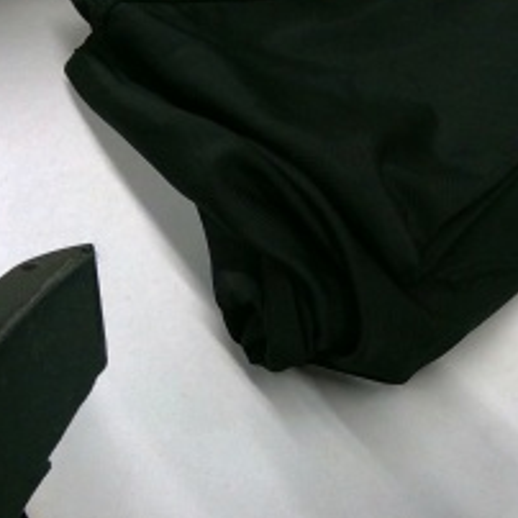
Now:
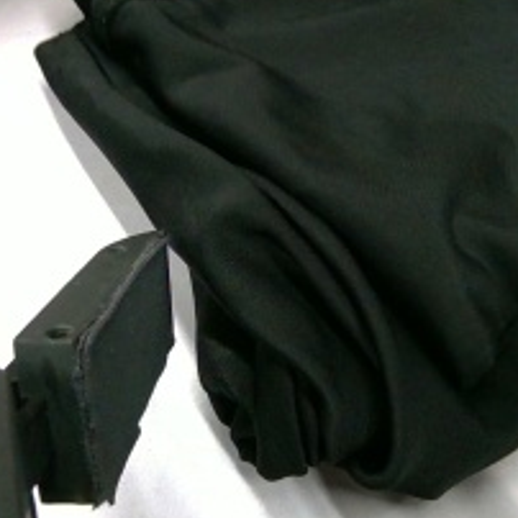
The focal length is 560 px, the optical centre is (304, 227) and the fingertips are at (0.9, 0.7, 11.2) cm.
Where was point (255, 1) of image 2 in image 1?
[225, 10]
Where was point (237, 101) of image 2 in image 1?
[217, 78]
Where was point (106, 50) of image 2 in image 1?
[110, 51]
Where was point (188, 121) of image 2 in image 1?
[182, 94]
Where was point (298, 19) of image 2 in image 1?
[262, 24]
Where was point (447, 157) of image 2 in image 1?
[382, 127]
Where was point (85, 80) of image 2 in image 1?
[100, 80]
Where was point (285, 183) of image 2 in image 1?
[265, 138]
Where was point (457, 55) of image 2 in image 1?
[390, 53]
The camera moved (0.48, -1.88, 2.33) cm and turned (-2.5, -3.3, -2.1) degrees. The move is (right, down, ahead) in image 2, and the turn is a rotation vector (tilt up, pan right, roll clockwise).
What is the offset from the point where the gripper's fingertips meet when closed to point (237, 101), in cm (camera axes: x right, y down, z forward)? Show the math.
Same point in image 1: (217, 78)
Lens distortion: small
Without the rotation = (217, 78) rotated by (2.5, 3.3, 2.1) degrees = (255, 50)
Parallax in y = 50 − 101 = -51 px
Pixels from centre = 50 − 227 = -177 px
Depth = (focal length × move down − pixels from centre × move ahead) / parallax = (560 × (-1.88) − (-177) × 2.33) / (-51) = (-1052.8 − (-412.41)) / (-51) = -640.39 / (-51) = 12.6 cm
Right of the camera = (x − centre x) × depth / focal length = (237 − 304) × 12.6 / 560 = -1.5 cm
Down from the camera = (y − centre y) × depth / focal length = (101 − 227) × 12.6 / 560 = -2.8 cm
Offset = (right, down, depth) − fingertips = (-1.5, -2.8, 12.6) − (0.9, 0.7, 11.2) = (-2.4, -3.5, 1.4) cm
Would closing now pinch that exact spot? no
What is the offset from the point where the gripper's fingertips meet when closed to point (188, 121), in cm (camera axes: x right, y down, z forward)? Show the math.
Same point in image 1: (182, 94)
Lens distortion: small
Without the rotation = (182, 94) rotated by (2.5, 3.3, 2.1) degrees = (220, 66)
Parallax in y = 66 − 121 = -55 px
Pixels from centre = 66 − 227 = -161 px
Depth = (focal length × move down − pixels from centre × move ahead) / parallax = (560 × (-1.88) − (-161) × 2.33) / (-55) = (-1052.8 − (-375.13)) / (-55) = -677.67 / (-55) = 12.3 cm
Right of the camera = (x − centre x) × depth / focal length = (188 − 304) × 12.3 / 560 = -2.5 cm
Down from the camera = (y − centre y) × depth / focal length = (121 − 227) × 12.3 / 560 = -2.3 cm
Offset = (right, down, depth) − fingertips = (-2.5, -2.3, 12.3) − (0.9, 0.7, 11.2) = (-3.4, -3.0, 1.1) cm
Would closing now pinch that exact spot? no
